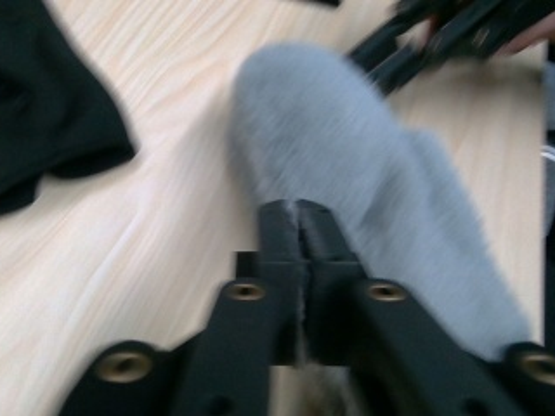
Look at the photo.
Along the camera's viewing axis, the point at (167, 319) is 0.17 metres out.
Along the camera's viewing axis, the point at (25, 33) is 0.21 metres out.
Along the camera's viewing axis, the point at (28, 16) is 0.22 metres out.
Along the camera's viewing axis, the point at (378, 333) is 0.06 metres out.
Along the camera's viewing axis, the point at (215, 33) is 0.27 metres out.
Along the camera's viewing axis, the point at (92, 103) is 0.20 metres out.
